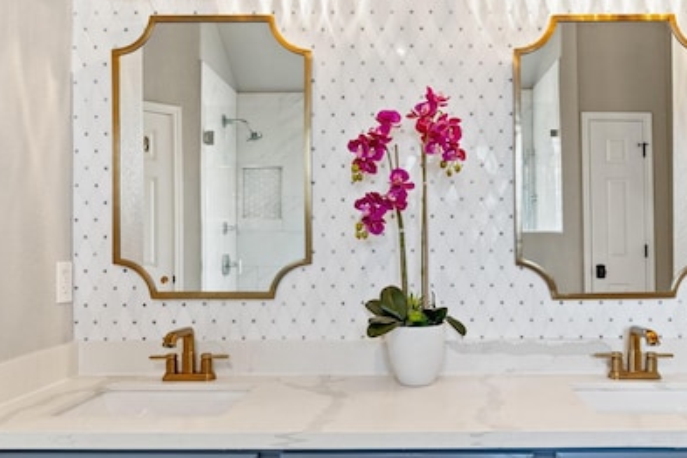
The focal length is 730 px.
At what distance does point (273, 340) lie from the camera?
6.97ft

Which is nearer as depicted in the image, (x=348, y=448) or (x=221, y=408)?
(x=348, y=448)

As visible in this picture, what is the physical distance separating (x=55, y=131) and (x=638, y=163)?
1632mm

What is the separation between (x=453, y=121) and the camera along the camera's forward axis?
1.98 meters

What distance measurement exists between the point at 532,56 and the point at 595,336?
0.82 metres

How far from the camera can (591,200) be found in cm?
201

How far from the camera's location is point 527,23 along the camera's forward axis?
2057 millimetres

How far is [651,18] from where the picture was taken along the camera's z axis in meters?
2.01

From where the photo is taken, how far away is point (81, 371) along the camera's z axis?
7.12 ft

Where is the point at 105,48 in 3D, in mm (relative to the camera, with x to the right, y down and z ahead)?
(-677, -521, 2193)

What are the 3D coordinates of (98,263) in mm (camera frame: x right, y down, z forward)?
(-695, 98, 2184)

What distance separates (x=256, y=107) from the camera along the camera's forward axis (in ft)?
6.99

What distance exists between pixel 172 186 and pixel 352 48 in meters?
0.65

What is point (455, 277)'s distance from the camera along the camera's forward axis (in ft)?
6.78

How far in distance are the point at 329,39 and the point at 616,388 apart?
1268mm

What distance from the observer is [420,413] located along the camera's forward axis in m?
1.60

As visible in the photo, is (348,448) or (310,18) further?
(310,18)

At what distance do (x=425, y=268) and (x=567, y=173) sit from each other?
1.59 ft

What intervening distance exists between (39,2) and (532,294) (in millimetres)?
1542

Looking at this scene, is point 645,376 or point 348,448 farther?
point 645,376

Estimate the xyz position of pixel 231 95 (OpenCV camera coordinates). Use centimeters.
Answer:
(-32, -38, 214)
